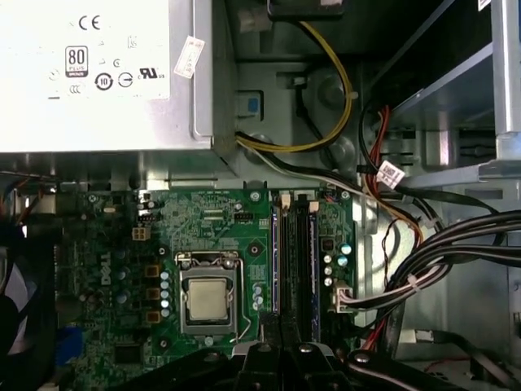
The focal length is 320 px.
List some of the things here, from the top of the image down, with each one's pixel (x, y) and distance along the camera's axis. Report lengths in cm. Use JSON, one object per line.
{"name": "black cable bundle", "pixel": [302, 112], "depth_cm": 27.0}
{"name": "red cable", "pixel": [375, 151], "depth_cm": 22.4}
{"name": "yellow cable", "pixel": [396, 213], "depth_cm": 24.0}
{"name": "black cable bundle", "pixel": [442, 248], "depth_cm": 19.3}
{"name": "green motherboard", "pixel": [157, 278], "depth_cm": 25.8}
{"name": "silver CPU processor", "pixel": [210, 285], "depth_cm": 25.4}
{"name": "black cooling fan", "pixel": [28, 322], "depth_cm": 19.3}
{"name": "red cable", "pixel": [369, 344], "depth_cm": 21.1}
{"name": "black cable bundle", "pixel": [496, 370], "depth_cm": 22.9}

